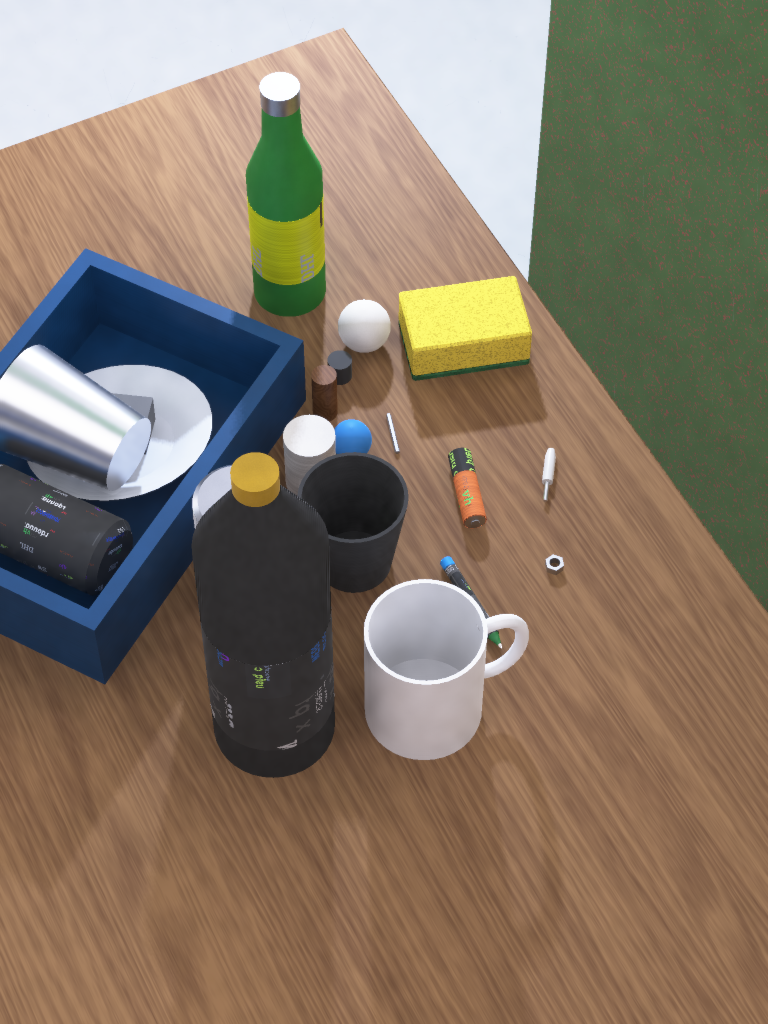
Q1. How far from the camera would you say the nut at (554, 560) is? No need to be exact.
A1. 1.7 metres

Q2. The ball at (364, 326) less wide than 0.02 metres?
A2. no

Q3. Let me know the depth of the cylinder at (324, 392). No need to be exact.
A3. 1.7 metres

